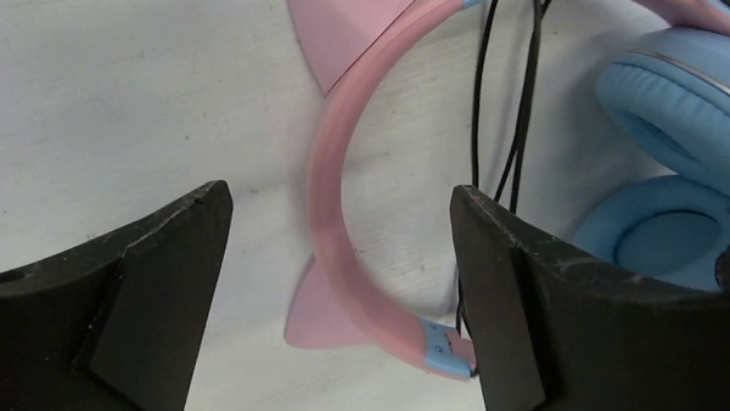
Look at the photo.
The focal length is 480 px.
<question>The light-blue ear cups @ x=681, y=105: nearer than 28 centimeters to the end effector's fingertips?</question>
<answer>yes</answer>
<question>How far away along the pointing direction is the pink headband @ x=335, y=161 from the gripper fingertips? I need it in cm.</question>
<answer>2.4 centimeters</answer>
